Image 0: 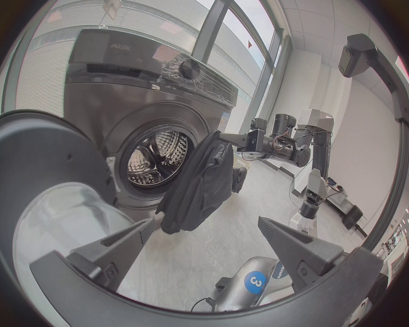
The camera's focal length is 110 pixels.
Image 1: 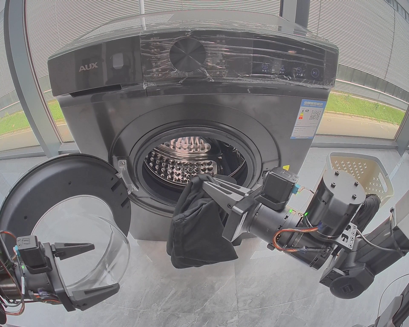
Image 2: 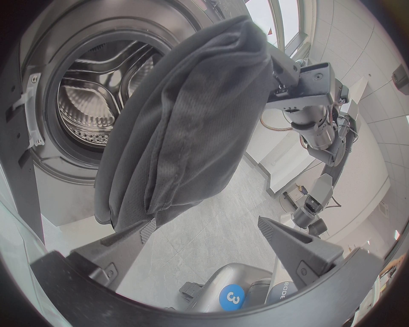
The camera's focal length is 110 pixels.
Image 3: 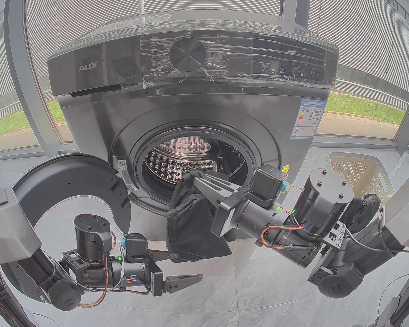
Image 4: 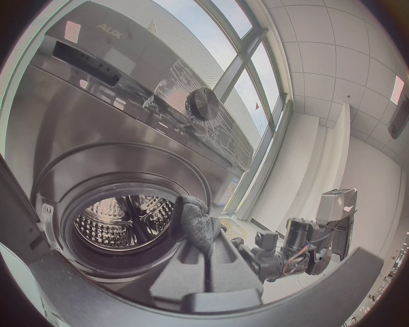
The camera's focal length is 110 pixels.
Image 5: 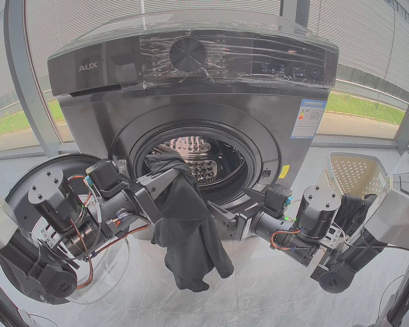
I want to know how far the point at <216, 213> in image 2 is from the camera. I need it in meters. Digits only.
0.78
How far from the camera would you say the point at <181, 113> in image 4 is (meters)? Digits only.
0.16
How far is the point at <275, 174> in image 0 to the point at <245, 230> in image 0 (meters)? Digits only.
1.77
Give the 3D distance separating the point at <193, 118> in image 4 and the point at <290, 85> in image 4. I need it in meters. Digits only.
2.58
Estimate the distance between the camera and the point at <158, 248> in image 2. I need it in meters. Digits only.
0.41
